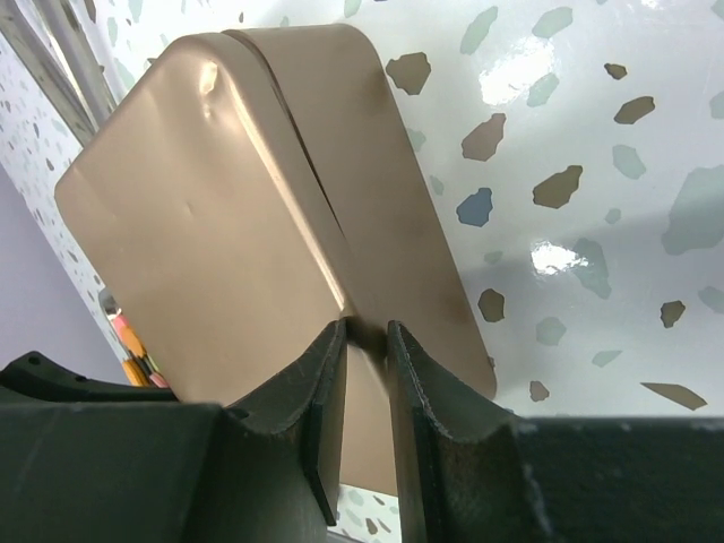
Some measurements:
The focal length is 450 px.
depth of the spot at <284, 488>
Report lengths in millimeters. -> approx. 57 millimeters
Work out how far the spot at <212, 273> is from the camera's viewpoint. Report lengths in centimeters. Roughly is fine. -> approx. 18 centimeters
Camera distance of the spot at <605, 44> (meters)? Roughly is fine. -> approx. 0.12 meters
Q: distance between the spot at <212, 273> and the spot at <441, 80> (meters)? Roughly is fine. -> approx. 0.11 meters
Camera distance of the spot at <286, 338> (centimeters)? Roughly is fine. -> approx. 17 centimeters
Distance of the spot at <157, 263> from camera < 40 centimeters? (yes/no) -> yes
